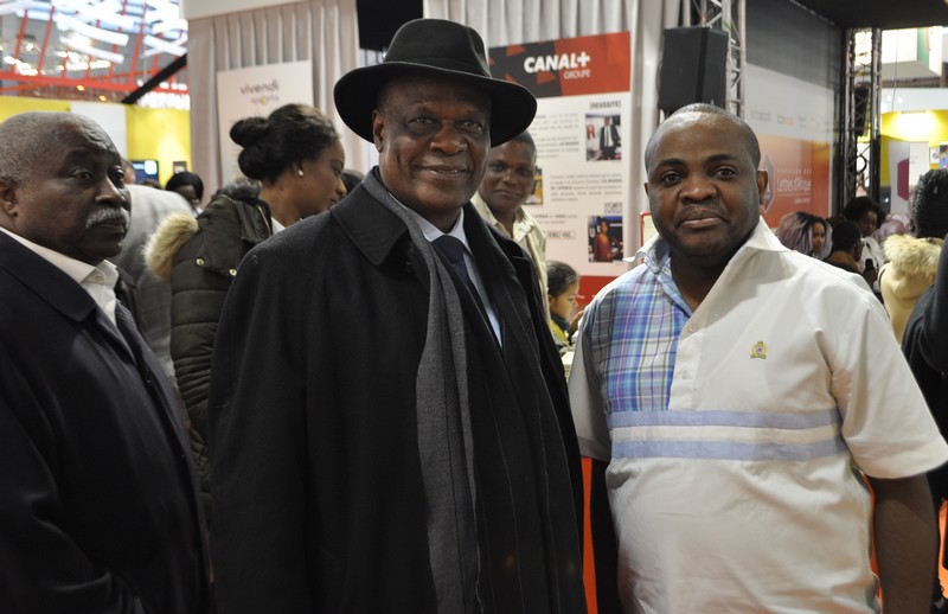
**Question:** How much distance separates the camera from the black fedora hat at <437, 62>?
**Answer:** 7.1 feet

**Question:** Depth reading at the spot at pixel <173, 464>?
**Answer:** 7.6 feet

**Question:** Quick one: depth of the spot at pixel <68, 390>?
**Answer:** 7.1 feet

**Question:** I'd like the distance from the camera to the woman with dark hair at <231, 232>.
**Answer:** 8.8 feet

